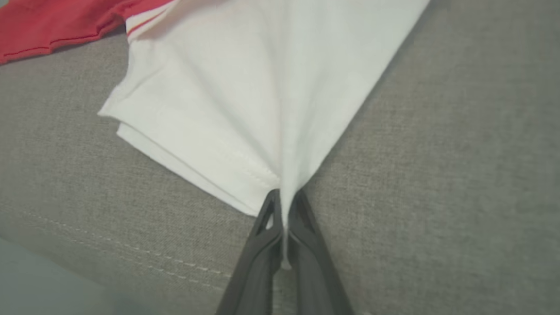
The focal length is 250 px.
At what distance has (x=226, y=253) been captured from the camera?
0.10 metres

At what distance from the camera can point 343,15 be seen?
0.10 m

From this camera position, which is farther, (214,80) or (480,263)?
(214,80)

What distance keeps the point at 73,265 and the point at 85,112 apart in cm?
8.0

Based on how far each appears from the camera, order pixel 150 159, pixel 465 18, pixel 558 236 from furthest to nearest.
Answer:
1. pixel 150 159
2. pixel 465 18
3. pixel 558 236

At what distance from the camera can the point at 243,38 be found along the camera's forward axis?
0.365 ft

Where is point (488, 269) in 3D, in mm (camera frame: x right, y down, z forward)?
(58, 31, 69)

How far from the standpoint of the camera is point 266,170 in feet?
0.32

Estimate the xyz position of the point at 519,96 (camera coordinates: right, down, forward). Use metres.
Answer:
(0.075, -0.019, 0.077)

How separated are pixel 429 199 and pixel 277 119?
0.06m

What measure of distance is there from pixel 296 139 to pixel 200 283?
0.07 metres

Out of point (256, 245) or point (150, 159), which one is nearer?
point (256, 245)

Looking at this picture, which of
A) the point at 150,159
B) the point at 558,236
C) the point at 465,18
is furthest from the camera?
the point at 150,159

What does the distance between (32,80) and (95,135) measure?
0.316 feet

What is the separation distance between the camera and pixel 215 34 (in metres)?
0.12

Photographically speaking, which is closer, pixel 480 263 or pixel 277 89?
pixel 480 263

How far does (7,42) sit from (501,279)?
0.34 meters

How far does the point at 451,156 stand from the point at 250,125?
0.07m

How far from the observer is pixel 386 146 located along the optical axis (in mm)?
86

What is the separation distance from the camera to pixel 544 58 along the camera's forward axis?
0.08 meters

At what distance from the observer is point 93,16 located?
0.15 meters

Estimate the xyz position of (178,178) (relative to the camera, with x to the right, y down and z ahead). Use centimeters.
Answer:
(-4.3, 0.9, 11.0)

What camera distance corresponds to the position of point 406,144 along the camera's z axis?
0.275 ft
